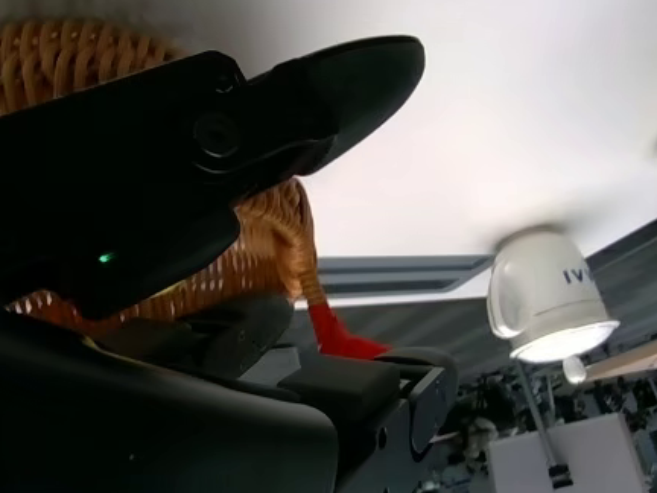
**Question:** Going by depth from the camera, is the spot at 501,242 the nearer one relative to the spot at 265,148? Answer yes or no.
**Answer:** no

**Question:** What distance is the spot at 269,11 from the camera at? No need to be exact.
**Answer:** 10 inches

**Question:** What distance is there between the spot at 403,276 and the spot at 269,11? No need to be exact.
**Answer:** 16 inches

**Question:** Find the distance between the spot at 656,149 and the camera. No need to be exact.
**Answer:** 19 inches

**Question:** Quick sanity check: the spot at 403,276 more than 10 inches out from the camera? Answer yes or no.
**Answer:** yes

